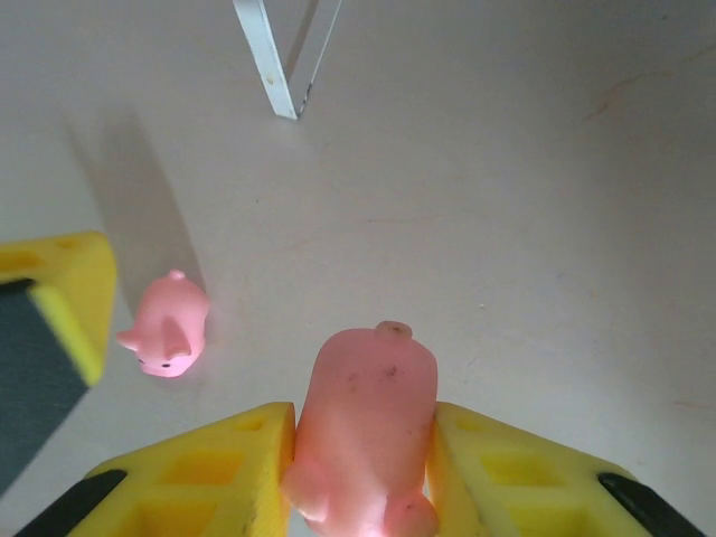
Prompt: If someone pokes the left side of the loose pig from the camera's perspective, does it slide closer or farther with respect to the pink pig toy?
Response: closer

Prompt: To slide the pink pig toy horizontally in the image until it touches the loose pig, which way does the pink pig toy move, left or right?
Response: left

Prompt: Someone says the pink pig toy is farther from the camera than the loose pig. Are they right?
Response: no

